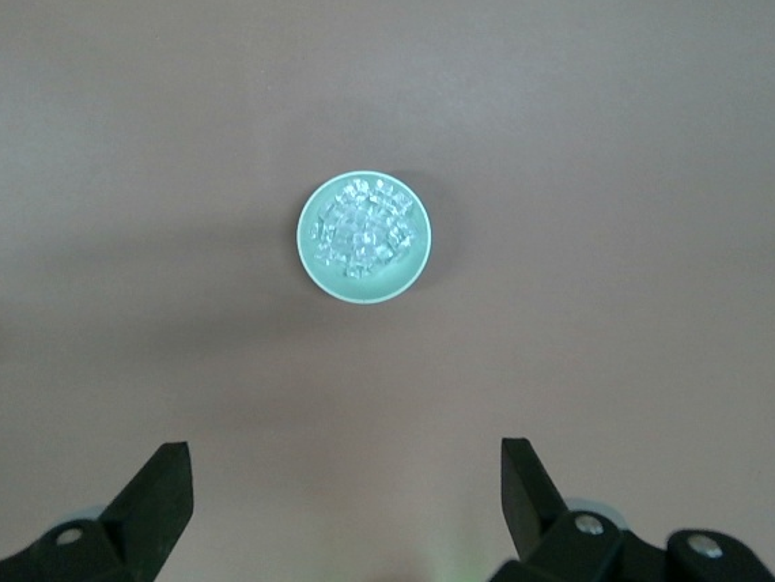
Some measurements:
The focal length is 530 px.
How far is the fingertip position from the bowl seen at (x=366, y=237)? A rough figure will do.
About 40 cm
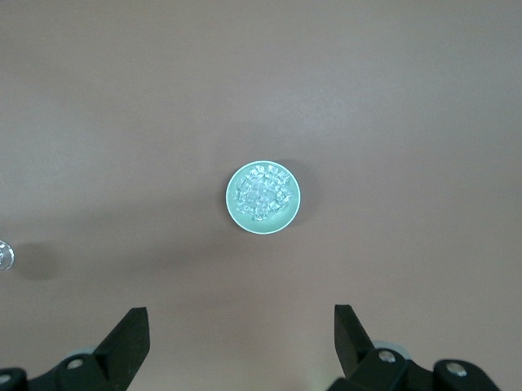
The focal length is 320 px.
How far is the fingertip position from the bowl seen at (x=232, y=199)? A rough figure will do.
About 43 cm
